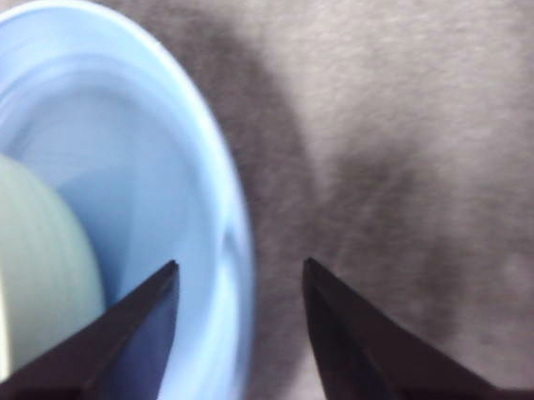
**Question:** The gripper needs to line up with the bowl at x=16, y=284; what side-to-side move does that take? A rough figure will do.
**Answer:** 0.06 m to the left

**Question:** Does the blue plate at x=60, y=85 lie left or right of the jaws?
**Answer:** left

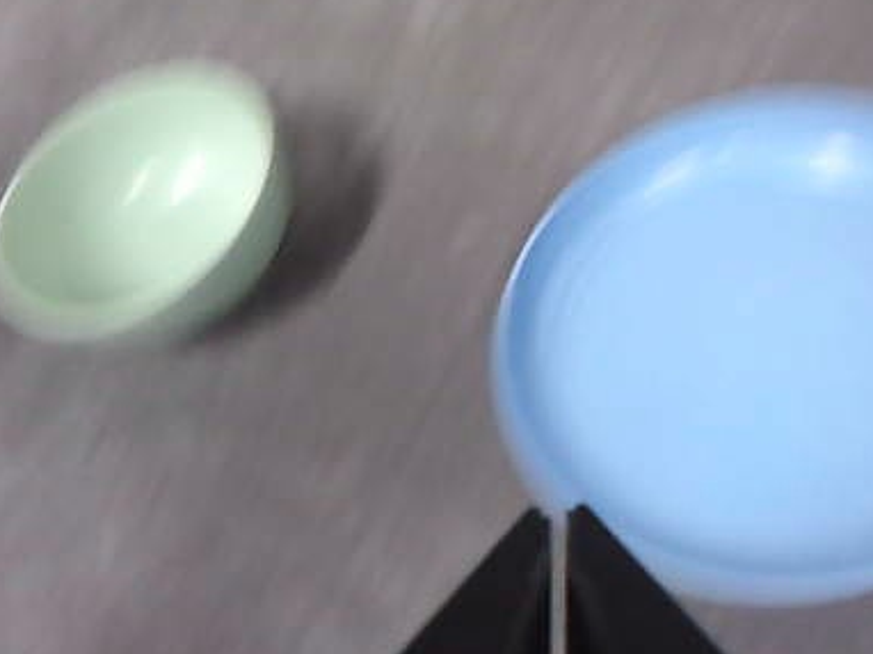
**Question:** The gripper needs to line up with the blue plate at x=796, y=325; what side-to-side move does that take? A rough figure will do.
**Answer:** 0.09 m to the right

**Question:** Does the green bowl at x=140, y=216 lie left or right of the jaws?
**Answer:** left

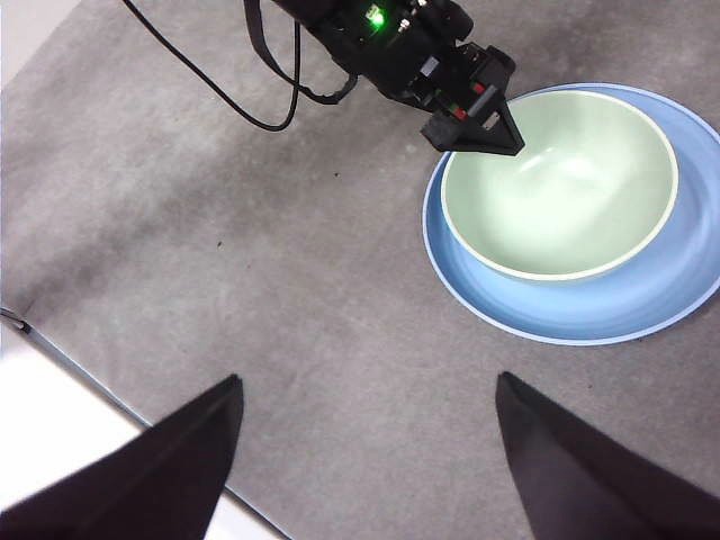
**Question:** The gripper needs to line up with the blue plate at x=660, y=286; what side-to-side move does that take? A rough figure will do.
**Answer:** 0.18 m to the right

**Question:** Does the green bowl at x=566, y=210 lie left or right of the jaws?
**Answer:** right

